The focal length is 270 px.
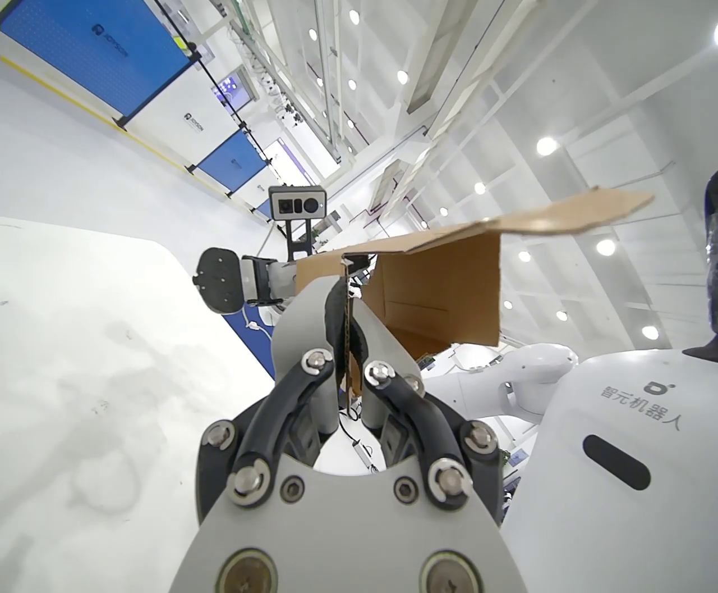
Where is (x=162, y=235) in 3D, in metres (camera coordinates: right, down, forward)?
(-1.536, -0.565, 2.152)

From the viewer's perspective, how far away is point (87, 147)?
6.193 ft

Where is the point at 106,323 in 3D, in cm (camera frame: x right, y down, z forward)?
(-37.6, 3.0, 39.7)

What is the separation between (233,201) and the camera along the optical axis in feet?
16.455

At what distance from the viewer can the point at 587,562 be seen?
0.653 ft

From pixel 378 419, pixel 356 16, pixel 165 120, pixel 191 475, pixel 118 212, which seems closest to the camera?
pixel 378 419

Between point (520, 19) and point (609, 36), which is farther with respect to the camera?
point (520, 19)

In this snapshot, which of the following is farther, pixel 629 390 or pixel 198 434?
pixel 198 434

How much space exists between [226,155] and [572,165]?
5935 millimetres

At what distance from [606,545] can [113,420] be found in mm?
528

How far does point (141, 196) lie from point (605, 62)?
19.833 ft

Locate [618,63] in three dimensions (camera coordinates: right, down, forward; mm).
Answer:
(3710, -3319, 3166)

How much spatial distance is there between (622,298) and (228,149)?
740.5 centimetres

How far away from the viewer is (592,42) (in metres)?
3.267

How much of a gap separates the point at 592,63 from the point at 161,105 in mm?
5774

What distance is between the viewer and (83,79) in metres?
2.046

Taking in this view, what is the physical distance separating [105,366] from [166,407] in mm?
102

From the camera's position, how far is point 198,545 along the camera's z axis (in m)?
0.050

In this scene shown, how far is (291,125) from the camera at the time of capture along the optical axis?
21.901 ft

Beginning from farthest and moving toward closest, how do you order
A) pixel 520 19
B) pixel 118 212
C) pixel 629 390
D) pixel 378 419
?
pixel 520 19 → pixel 118 212 → pixel 629 390 → pixel 378 419

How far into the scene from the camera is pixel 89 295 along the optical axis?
39.9cm

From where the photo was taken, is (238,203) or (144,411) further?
(238,203)

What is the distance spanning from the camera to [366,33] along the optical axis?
503.1cm
